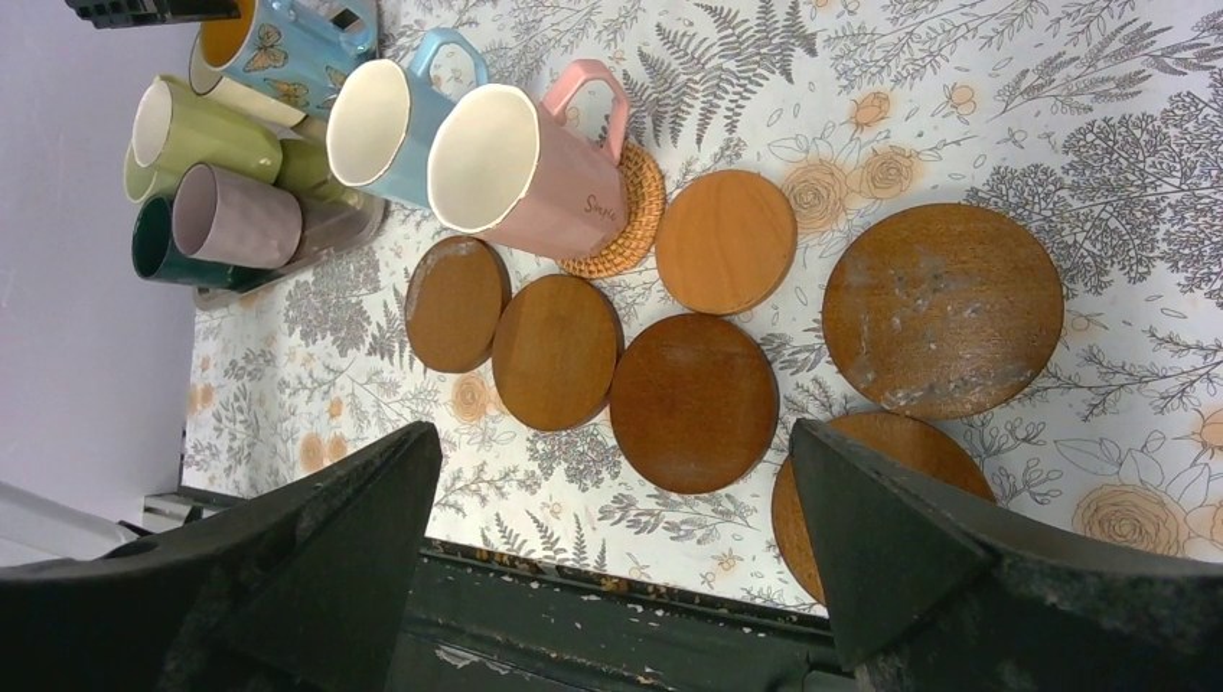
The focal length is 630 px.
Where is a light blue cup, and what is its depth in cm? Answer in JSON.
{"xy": [388, 114], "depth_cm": 40.7}
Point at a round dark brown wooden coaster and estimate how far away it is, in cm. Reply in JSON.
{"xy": [694, 385], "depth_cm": 37.7}
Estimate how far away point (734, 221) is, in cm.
37.6
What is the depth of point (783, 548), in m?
0.342
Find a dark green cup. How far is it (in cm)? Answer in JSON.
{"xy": [163, 265], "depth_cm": 60.7}
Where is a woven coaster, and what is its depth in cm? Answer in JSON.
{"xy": [630, 245], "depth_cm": 41.5}
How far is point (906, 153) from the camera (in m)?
0.334
